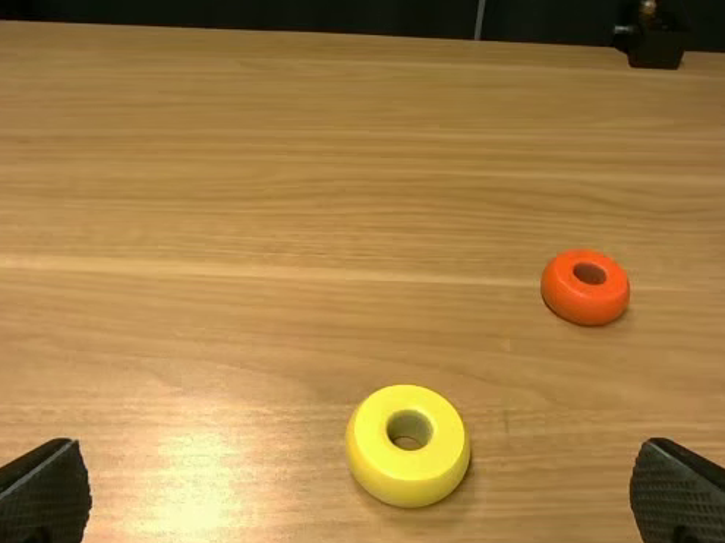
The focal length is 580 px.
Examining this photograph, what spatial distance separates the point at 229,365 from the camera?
0.264 metres

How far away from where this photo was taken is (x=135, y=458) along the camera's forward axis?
8.93 inches

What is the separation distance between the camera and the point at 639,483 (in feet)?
0.263

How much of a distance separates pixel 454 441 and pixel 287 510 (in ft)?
0.224

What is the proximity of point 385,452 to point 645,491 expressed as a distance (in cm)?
14.2

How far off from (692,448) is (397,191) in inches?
8.56

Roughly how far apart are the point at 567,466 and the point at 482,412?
4.0 centimetres

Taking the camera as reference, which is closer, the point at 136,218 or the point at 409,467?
the point at 409,467

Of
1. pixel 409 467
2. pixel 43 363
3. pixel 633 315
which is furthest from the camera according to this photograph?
pixel 633 315

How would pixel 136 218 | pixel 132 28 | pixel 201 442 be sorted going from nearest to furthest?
1. pixel 201 442
2. pixel 136 218
3. pixel 132 28

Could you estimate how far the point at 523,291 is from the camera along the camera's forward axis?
0.309m

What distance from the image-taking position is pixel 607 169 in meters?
0.406

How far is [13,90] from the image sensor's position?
461mm

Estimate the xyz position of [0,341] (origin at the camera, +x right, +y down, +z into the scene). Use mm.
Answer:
(-173, 34, 268)

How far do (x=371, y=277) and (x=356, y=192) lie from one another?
8.1 centimetres

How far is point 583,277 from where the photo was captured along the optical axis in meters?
0.303

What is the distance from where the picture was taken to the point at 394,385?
260 mm

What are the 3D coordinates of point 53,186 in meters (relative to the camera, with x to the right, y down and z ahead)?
(-0.199, -0.055, 0.363)

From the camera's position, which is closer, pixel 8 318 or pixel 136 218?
pixel 8 318

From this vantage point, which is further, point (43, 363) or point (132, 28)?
point (132, 28)

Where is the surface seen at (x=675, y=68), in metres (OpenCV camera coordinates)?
(0.294, -0.191, 0.542)

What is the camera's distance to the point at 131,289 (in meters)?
0.298

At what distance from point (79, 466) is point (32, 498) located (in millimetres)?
11
